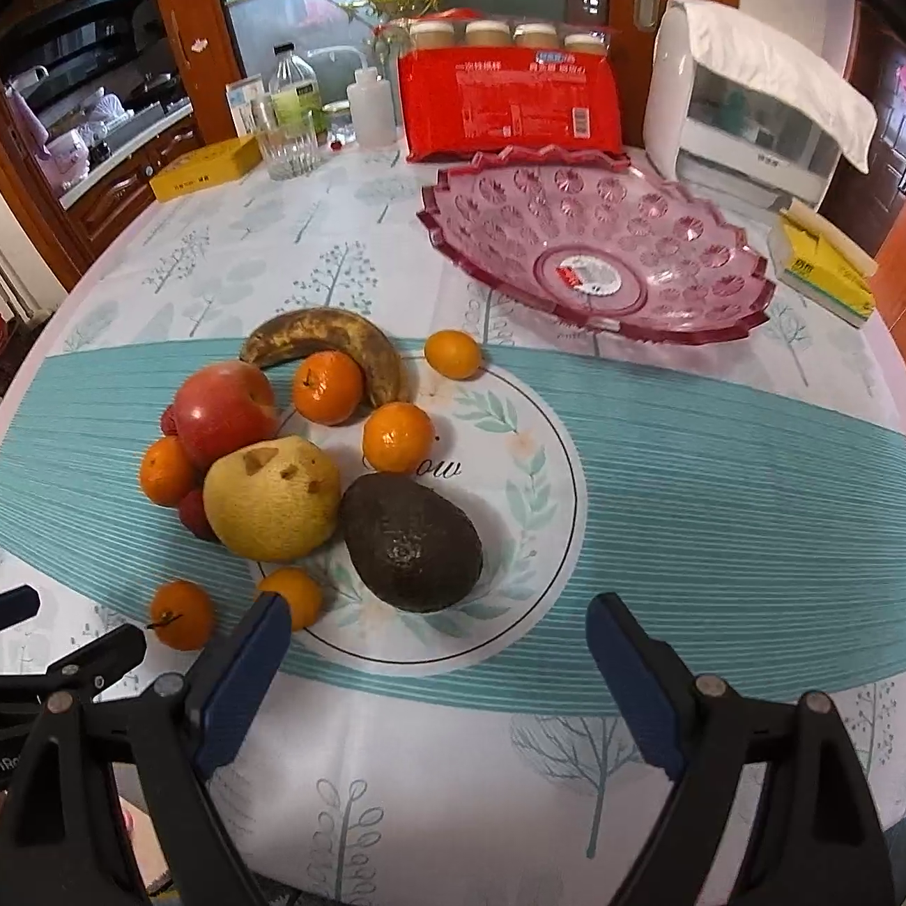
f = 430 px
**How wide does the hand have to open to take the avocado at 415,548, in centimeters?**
7.4 centimeters

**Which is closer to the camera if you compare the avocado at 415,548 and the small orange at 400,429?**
the avocado

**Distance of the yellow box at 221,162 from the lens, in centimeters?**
44.4 centimeters

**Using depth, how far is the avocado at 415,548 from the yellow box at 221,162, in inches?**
25.7 inches

